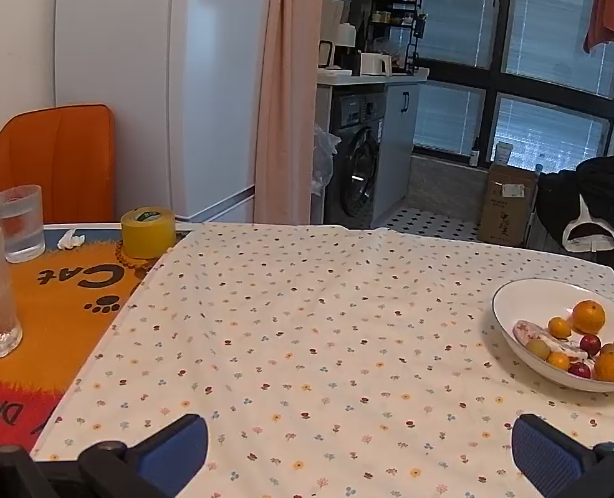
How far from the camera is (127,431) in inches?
13.18

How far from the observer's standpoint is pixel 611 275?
0.66 metres

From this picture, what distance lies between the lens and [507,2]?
7.938ft

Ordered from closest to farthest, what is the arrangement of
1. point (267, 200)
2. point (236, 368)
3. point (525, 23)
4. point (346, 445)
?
point (346, 445) → point (236, 368) → point (267, 200) → point (525, 23)

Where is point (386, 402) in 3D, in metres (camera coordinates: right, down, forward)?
(0.068, 0.133, 0.383)

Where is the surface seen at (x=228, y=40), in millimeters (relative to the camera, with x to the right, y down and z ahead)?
(-216, -553, 1127)

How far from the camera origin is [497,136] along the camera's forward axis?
2782 mm

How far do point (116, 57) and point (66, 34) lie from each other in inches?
9.67

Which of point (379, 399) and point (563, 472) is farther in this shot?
point (379, 399)

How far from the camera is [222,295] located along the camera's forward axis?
0.53 m

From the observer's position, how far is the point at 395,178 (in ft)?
9.02

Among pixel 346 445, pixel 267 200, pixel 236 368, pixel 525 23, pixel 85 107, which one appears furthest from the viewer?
pixel 525 23

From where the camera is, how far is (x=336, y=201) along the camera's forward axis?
6.592ft

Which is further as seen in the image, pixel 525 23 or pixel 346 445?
pixel 525 23

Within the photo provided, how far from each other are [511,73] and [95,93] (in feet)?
7.97

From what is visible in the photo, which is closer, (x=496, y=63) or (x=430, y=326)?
(x=430, y=326)

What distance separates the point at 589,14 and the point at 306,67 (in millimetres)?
2084

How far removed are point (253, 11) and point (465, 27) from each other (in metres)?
2.02

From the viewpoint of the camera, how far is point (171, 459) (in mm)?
108

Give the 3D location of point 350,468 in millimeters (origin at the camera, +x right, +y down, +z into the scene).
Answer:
(30, 161, 315)

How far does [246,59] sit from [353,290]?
2.996 feet

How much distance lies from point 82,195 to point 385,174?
1.81 m

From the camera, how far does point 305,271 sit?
0.60m
